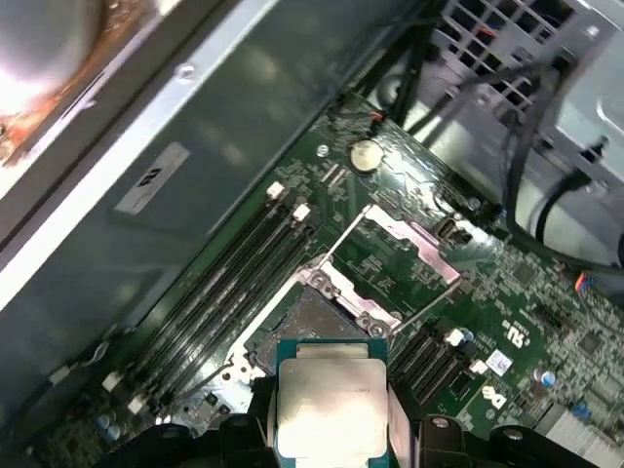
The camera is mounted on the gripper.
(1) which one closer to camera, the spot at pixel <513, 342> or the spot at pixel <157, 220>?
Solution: The spot at pixel <157, 220>.
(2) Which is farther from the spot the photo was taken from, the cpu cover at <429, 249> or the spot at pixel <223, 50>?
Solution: The cpu cover at <429, 249>.
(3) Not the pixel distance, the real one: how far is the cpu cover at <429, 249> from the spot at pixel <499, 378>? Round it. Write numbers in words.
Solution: Nine centimetres.
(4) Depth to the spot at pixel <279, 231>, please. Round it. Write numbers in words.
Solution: Twenty-four centimetres.
